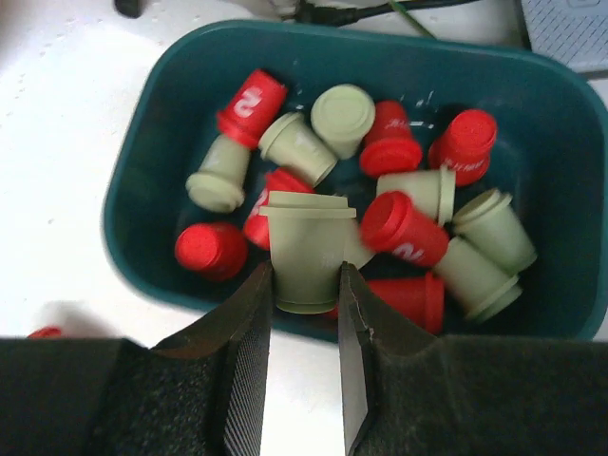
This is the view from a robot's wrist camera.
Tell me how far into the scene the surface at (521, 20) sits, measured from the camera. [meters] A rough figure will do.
The camera is 0.22 meters from the surface at (521, 20).
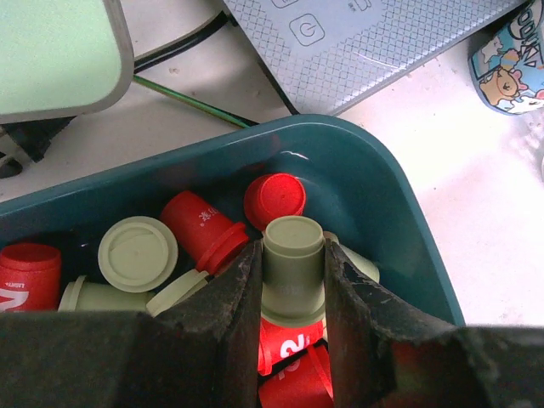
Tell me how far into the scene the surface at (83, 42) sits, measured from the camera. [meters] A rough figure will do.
The camera is 0.13 meters from the surface at (83, 42).
